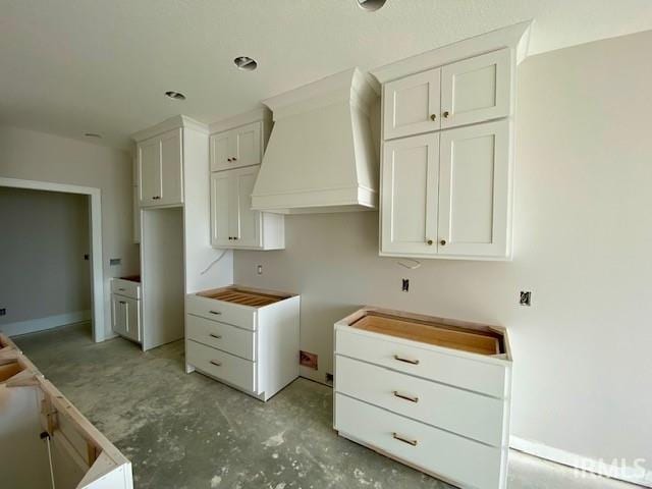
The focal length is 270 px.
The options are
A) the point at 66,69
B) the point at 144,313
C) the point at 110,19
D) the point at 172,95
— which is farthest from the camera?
the point at 144,313

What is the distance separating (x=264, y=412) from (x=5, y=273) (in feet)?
14.6

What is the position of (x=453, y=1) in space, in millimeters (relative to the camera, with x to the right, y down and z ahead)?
(625, -1187, 1325)

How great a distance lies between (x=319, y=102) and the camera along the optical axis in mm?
2098

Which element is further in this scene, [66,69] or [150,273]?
[150,273]

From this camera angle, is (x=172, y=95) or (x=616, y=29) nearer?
(x=616, y=29)

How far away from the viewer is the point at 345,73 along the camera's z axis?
76.1 inches

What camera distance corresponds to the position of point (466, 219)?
5.41 ft

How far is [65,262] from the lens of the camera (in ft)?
14.3

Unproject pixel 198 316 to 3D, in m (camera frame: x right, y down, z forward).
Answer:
(-1.26, 0.71, 2.68)

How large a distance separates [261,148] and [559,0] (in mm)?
2161

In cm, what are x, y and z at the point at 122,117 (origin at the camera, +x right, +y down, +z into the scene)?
(-205, -128, 273)

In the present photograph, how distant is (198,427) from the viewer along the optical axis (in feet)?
6.64

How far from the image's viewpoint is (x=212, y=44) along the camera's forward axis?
5.44 feet

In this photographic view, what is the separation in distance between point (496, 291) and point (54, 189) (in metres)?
4.71

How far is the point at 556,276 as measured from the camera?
1685 millimetres

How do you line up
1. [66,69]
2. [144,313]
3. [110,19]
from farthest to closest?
[144,313]
[66,69]
[110,19]

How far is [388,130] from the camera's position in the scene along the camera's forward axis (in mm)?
1873

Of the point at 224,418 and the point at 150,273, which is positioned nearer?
the point at 224,418

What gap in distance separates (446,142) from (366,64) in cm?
78

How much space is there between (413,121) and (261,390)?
2404 millimetres

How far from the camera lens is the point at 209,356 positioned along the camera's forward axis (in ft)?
8.53

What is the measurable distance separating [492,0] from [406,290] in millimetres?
1766
